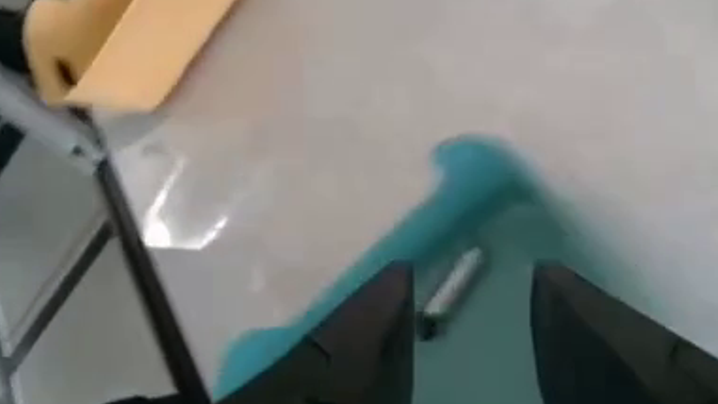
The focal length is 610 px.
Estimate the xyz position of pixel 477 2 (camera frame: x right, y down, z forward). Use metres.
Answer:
(0.053, -0.089, 0.266)

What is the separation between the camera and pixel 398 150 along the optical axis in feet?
0.926

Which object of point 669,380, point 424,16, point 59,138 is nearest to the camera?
point 669,380

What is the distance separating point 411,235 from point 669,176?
0.098m

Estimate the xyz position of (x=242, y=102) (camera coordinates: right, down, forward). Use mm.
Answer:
(-66, -57, 361)

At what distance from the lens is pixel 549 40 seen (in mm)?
240

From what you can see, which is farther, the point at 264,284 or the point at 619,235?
the point at 264,284

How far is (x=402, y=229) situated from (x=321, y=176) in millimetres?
83

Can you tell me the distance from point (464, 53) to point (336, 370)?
0.223m

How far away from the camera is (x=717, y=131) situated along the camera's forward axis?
19.5 cm

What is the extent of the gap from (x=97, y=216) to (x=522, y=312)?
321mm

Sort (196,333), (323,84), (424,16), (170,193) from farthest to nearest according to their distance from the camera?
(170,193) > (196,333) > (323,84) > (424,16)

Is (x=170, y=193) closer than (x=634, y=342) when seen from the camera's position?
No

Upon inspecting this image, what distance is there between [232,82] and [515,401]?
24.3cm

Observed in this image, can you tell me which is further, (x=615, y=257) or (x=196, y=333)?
(x=196, y=333)

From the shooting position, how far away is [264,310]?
1.062ft

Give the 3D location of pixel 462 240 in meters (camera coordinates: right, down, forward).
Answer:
(0.043, 0.016, 0.251)

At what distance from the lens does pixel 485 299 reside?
24.1cm

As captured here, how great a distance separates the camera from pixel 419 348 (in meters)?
0.257

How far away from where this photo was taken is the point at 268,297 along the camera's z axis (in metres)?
0.323

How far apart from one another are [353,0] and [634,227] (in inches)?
7.28

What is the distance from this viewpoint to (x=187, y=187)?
1.254 feet

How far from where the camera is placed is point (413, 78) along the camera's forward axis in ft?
0.927
